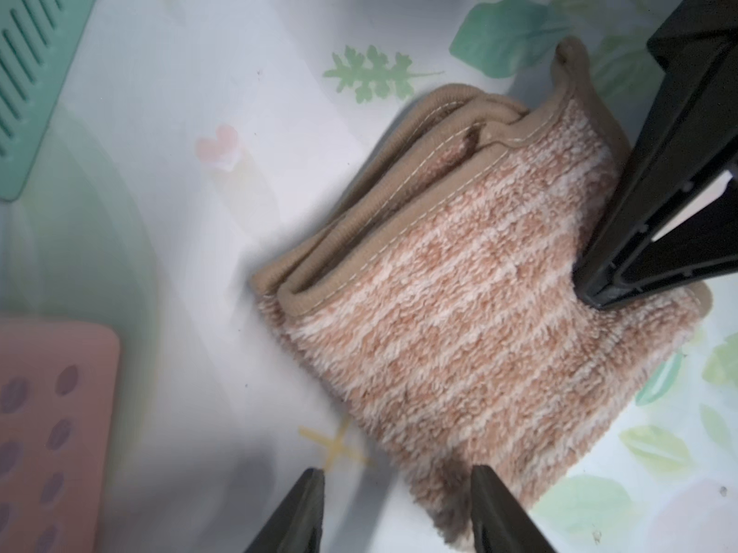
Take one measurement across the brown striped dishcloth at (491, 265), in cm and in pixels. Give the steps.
Real size ≈ 13.2 cm
Opposite edges: (387, 139), (616, 415)
Size in the image = √((616 − 387)² + (415 − 139)²) = 359 px
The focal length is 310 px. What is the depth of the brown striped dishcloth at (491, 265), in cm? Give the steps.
Depth = focal length × real size ÷ size in the image = 310 × 13.2 ÷ 359 = 11.4 cm
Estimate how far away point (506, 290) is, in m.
0.11
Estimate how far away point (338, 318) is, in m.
0.10
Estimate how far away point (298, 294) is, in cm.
10.4
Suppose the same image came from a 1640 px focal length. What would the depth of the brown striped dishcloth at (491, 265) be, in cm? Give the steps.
Depth = focal length × real size ÷ size in the image = 1640 × 13.2 ÷ 359 = 60.3 cm
